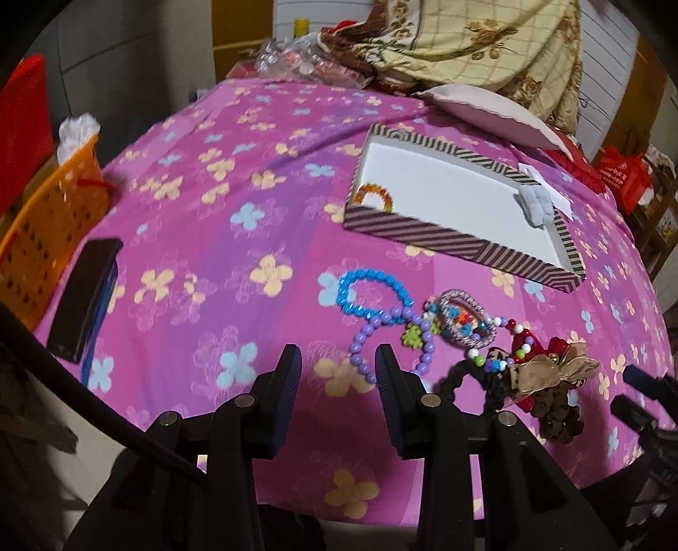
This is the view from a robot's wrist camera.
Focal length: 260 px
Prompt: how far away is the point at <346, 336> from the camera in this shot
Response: About 20.9 centimeters.

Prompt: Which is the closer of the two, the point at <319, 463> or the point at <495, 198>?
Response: The point at <319, 463>.

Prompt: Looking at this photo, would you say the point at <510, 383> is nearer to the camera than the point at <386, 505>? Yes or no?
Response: No.

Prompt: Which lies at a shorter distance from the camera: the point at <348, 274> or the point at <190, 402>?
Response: The point at <190, 402>.

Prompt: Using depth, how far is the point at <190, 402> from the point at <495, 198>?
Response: About 47.3 centimeters.

